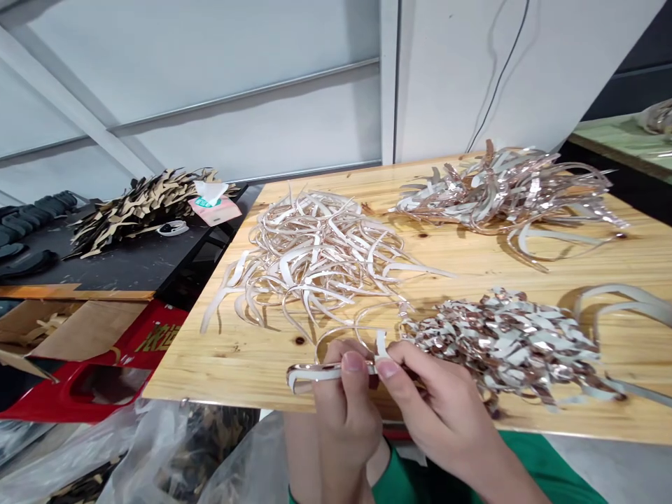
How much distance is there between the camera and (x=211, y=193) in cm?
54.0

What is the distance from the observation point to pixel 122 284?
1.414ft

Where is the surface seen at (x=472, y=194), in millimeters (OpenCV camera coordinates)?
(273, -155, 477)

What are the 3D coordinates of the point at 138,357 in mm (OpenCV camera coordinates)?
(-547, 391, 560)

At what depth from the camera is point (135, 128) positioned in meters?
0.664

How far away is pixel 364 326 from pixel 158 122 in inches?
38.69

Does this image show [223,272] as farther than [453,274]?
Yes

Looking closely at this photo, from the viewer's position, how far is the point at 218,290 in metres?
0.395

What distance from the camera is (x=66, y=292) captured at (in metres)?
0.442

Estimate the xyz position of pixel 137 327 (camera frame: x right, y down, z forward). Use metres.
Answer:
(-0.552, 0.283, 0.563)

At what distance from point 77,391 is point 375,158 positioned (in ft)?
6.117

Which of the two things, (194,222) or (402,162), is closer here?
(194,222)

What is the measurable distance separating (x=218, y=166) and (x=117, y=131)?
1.107 feet

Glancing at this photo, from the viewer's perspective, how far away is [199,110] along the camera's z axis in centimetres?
64.3

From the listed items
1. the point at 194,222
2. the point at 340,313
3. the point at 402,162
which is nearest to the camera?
the point at 340,313

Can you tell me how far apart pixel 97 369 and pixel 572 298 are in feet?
5.427

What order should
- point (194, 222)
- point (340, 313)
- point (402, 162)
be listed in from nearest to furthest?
point (340, 313), point (194, 222), point (402, 162)

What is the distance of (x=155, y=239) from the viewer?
56.1 cm

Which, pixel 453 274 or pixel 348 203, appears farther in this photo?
pixel 348 203

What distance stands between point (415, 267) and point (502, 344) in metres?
0.190

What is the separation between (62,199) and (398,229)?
143.1 cm

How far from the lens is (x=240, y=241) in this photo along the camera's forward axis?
51.4cm

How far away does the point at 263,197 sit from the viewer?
2.205ft
